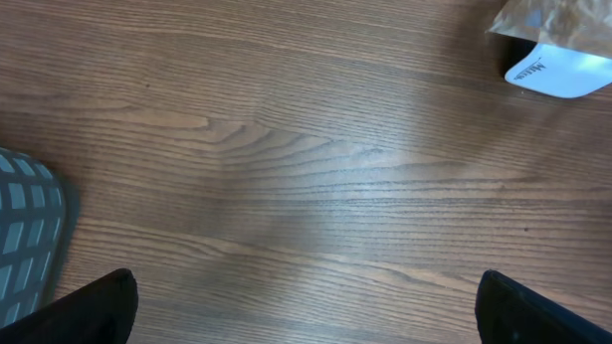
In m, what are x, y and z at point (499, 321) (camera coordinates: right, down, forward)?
(0.048, 0.037, 0.079)

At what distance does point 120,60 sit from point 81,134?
0.293ft

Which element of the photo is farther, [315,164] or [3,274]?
[315,164]

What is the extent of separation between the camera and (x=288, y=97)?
1.143ft

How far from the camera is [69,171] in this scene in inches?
13.02

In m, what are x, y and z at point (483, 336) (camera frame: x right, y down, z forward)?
(0.048, 0.045, 0.087)

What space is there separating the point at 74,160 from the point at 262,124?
19.9 centimetres

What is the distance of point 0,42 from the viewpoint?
13.23 inches

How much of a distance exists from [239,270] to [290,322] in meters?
0.075

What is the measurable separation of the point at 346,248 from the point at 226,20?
10.94 inches

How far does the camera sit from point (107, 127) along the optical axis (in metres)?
0.336

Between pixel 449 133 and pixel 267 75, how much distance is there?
209 mm

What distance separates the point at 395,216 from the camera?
34.6 centimetres

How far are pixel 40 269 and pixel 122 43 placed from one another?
9.27 inches

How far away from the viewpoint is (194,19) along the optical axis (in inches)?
13.73

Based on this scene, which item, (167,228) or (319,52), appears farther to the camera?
(319,52)

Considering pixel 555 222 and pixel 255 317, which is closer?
pixel 255 317

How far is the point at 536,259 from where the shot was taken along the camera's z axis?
351mm

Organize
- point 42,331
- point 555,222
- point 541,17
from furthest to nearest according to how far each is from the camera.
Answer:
point 555,222
point 541,17
point 42,331

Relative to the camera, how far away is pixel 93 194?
33.0 centimetres

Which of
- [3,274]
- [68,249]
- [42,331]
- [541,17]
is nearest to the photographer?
[42,331]

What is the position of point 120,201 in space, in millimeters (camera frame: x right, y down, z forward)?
(-192, 31, 332)

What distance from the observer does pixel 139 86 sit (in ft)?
1.118
